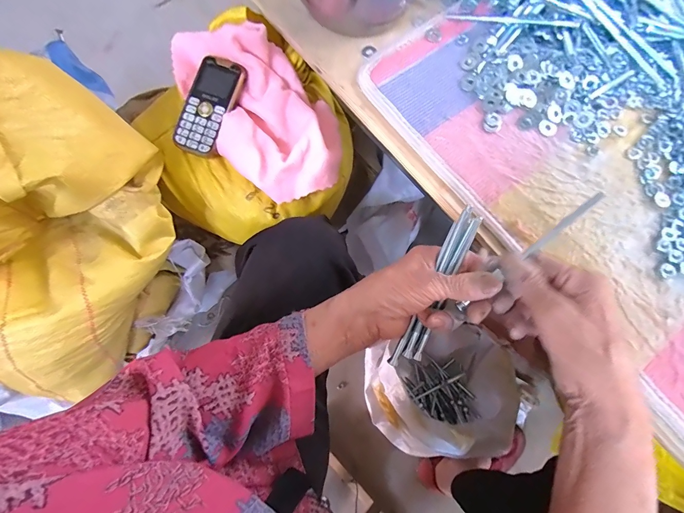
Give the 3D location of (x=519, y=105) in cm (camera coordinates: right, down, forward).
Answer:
(20.1, -17.1, 37.3)

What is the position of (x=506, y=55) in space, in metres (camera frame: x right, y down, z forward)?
(0.190, -0.232, 0.380)

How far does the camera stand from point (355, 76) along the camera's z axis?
1.275 feet

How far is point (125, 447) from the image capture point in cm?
23.6

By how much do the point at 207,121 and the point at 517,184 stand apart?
0.376 meters

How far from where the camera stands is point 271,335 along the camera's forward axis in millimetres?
302

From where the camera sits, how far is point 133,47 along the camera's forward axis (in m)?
1.155

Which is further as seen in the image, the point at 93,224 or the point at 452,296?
the point at 93,224

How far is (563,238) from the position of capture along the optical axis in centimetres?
32.9

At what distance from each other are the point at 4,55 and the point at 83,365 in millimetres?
341

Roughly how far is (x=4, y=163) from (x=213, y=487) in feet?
1.105

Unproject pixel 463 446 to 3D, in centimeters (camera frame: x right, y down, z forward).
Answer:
(20.8, 32.8, 56.6)

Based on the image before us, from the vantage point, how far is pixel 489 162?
0.354 meters

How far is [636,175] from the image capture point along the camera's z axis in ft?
1.152

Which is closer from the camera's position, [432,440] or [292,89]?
[292,89]

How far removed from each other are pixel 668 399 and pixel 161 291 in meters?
0.611

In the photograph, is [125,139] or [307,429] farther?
[125,139]

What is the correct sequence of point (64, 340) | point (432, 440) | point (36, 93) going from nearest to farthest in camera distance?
point (36, 93) < point (64, 340) < point (432, 440)

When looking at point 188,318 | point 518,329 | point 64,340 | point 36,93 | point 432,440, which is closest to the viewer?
point 518,329

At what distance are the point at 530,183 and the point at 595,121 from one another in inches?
4.39

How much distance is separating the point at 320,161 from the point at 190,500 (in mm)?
358

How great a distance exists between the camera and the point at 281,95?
1.420ft

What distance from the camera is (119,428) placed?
24.3 centimetres
